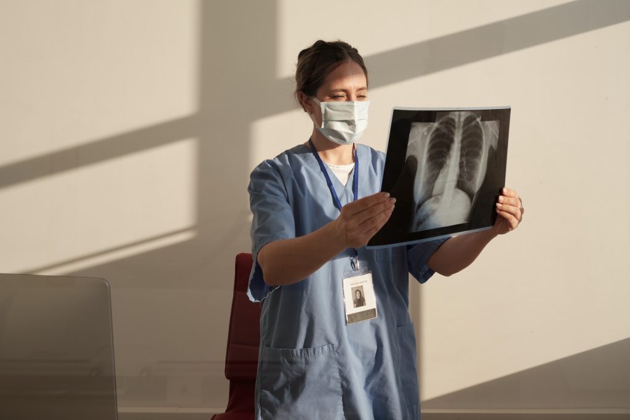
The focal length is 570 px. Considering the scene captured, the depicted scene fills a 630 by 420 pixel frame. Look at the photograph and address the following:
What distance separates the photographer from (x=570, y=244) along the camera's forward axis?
2236mm

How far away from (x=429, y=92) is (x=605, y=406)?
149 cm

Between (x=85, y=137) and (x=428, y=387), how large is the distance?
1.62 meters

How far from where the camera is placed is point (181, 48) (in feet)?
6.60

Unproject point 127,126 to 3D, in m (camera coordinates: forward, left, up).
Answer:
(2.01, 0.67, 0.30)

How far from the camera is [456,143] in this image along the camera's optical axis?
125 cm

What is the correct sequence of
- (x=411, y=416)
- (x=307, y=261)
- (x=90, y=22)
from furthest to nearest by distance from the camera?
1. (x=90, y=22)
2. (x=411, y=416)
3. (x=307, y=261)

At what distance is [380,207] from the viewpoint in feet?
3.42

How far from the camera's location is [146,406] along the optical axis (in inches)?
84.0

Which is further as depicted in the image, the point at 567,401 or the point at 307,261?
the point at 567,401

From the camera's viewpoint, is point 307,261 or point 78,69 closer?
point 307,261

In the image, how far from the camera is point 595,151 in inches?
87.7

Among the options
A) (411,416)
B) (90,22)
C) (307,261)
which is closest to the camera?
(307,261)

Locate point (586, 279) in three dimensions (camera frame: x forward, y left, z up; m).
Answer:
(2.26, -1.09, -0.28)

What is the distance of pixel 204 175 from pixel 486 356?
4.32 ft

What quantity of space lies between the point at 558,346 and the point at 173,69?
1.84 m

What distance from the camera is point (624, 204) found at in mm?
2260

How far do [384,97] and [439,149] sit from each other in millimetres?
945

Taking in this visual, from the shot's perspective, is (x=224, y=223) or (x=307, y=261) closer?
(x=307, y=261)

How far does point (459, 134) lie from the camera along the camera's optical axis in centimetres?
124

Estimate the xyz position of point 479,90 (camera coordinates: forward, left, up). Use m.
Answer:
(2.15, -0.63, 0.45)

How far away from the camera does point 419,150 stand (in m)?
1.16

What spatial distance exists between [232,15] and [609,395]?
2.13 m
